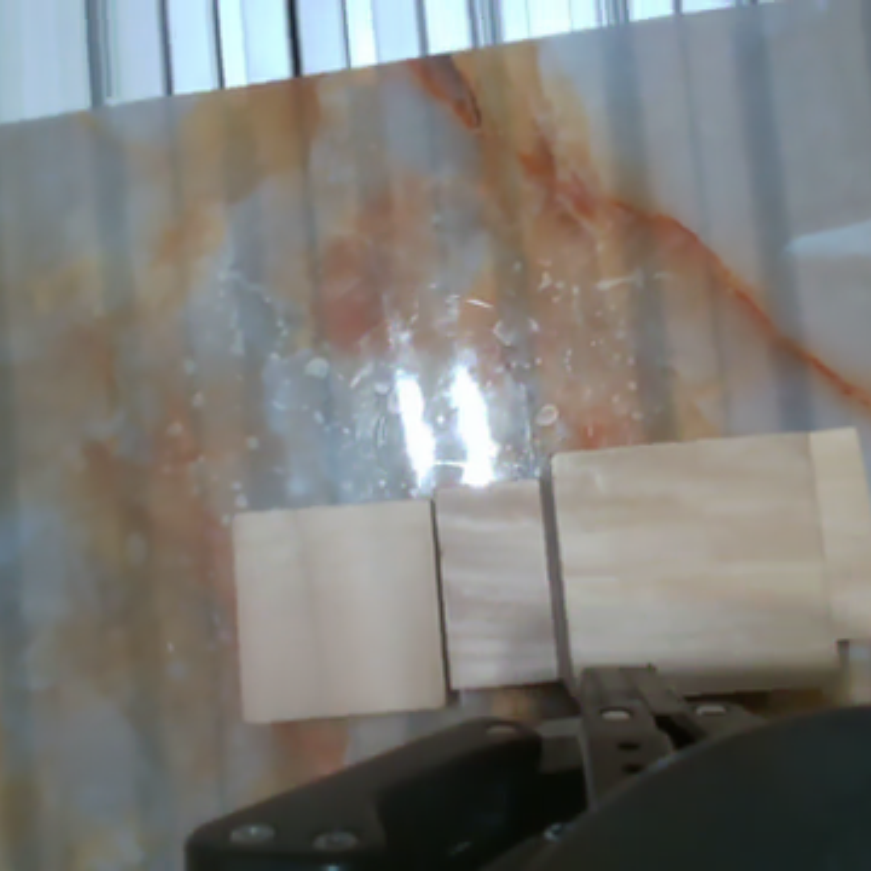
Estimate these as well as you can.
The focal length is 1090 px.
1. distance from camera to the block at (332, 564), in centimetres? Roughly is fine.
31 cm.
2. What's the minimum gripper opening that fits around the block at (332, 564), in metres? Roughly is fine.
0.06 m.
